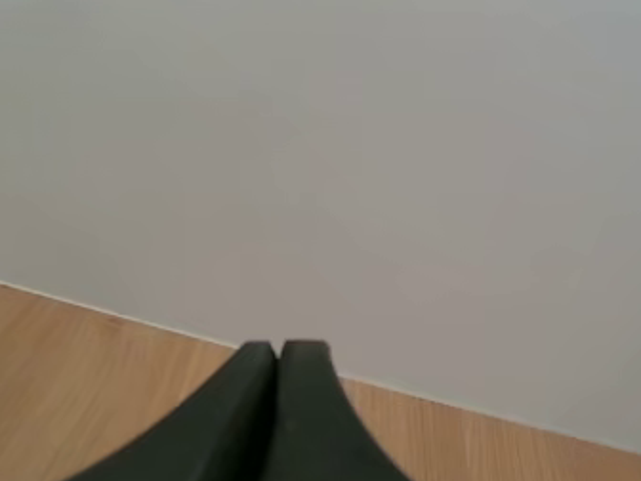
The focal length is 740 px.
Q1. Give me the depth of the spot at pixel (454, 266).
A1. 420mm

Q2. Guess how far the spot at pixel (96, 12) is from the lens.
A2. 378mm

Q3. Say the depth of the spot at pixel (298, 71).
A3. 380mm

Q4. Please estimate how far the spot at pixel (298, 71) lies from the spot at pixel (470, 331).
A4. 182mm

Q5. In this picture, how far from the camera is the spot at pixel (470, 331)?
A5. 437mm

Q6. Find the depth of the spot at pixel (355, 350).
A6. 450mm

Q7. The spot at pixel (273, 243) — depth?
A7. 425mm

